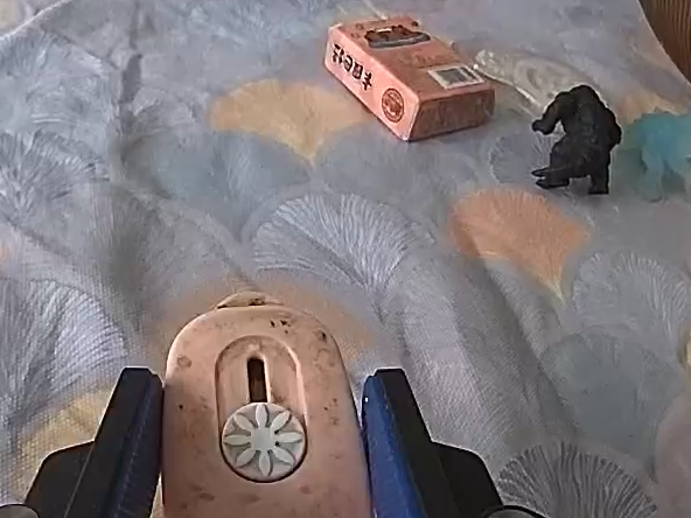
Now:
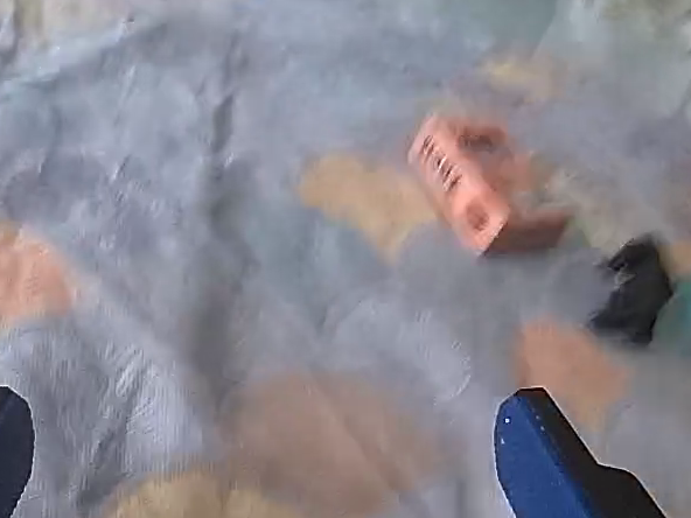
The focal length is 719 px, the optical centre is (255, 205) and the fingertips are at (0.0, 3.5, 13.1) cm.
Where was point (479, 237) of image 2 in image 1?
[400, 124]
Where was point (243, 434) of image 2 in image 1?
[166, 339]
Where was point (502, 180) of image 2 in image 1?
[411, 65]
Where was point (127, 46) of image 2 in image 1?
[36, 34]
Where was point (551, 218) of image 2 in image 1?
[472, 92]
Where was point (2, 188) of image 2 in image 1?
out of view
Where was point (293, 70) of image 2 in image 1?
[199, 18]
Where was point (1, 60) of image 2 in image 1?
out of view
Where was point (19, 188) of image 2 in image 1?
out of view
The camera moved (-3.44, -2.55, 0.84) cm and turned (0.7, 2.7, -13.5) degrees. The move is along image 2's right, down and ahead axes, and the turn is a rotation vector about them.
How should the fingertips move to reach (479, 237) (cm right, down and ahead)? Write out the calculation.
In image 1: (400, 124)
Lens distortion: small
Without the rotation = (400, 124) rotated by (-0.7, -2.7, 13.5) degrees = (379, 165)
Disparity in x = 379 − 479 = -100 px
Pixels from centre = 379 − 255 = 124 px
Depth = (focal length × move right − pixels from centre × move ahead) ÷ disparity = (719 × (-3.44) − 124 × 0.84) ÷ (-100) = (-2473.36 − 104.16) ÷ (-100) = -2577.52 ÷ (-100) = 25.8 cm
Right of the camera ≈ 8.3 cm
Down from the camera ≈ 1.2 cm
Offset = (right, down, depth) − fingertips = (8.3, 1.2, 25.8) − (0.0, 3.5, 13.1) = (8.3, -2.3, 12.7) cm
If I closed now, would that point be between the fingertips? no
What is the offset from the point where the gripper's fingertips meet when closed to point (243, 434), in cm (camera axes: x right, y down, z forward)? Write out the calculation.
In image 1: (166, 339)
Lens distortion: small
Without the rotation = (166, 339) rotated by (-0.7, -2.7, 13.5) degrees = (101, 320)
Disparity in x = 101 − 243 = -142 px
Pixels from centre = 101 − 255 = -154 px
Depth = (focal length × move right − pixels from centre × move ahead) ÷ disparity = (719 × (-3.44) − (-154) × 0.84) ÷ (-142) = (-2473.36 − (-129.36)) ÷ (-142) = -2344 ÷ (-142) = 16.5 cm
Right of the camera = (x − centre x) × depth ÷ focal length = (243 − 255) × 16.5 ÷ 719 = -0.3 cm
Down from the camera = (y − centre y) × depth ÷ focal length = (434 − 205) × 16.5 ÷ 719 = 5.3 cm
Offset = (right, down, depth) − fingertips = (-0.3, 5.3, 16.5) − (0.0, 3.5, 13.1) = (-0.3, 1.8, 3.4) cm
If I closed now, would that point be between the fingertips? no
